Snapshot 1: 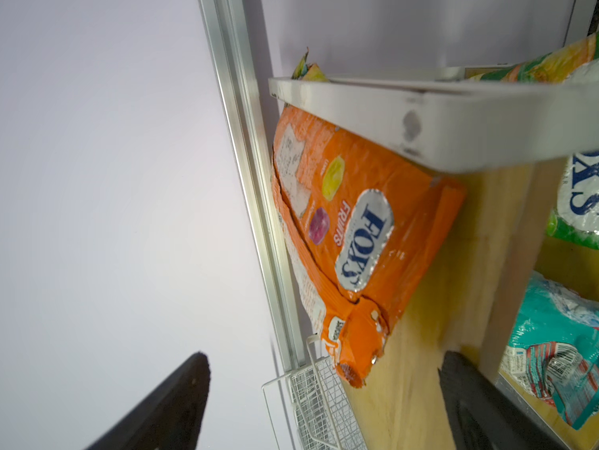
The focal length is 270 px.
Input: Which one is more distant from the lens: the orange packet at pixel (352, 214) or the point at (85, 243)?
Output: The point at (85, 243).
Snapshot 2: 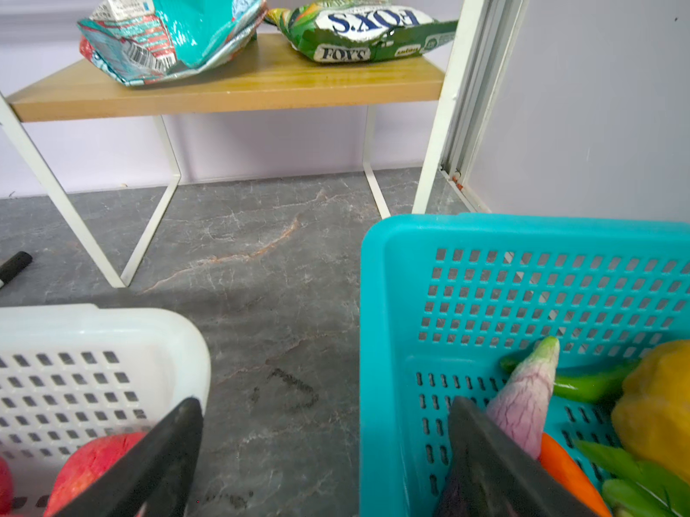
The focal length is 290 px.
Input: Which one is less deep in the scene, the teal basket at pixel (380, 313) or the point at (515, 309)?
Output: The teal basket at pixel (380, 313).
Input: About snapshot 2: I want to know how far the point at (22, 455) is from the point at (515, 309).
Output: 31.9 centimetres.
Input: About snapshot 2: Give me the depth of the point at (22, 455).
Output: 15.8 centimetres.
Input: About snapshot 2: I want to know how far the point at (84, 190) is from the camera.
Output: 40.2 centimetres.
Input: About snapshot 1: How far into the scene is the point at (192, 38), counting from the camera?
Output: 21.3 centimetres.
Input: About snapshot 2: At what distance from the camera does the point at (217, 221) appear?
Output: 34.6 centimetres.
